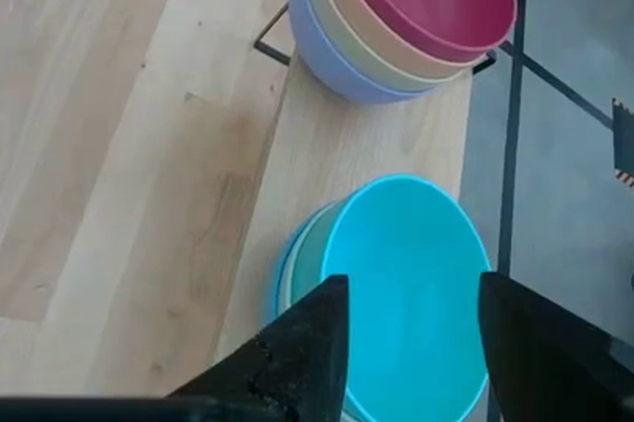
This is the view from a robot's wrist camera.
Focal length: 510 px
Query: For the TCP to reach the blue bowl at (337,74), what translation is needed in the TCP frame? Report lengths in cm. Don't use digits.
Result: Three centimetres left, then two centimetres up, then thirty centimetres forward.
